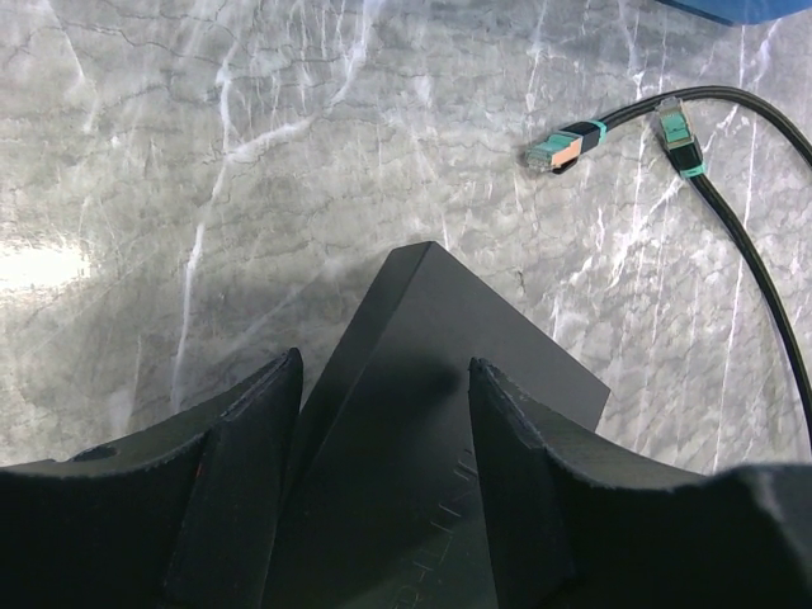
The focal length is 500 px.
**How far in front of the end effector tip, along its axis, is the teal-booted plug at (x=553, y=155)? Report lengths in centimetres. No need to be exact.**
9 centimetres

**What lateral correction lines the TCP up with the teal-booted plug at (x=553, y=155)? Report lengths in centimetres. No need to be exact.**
right: 6 centimetres

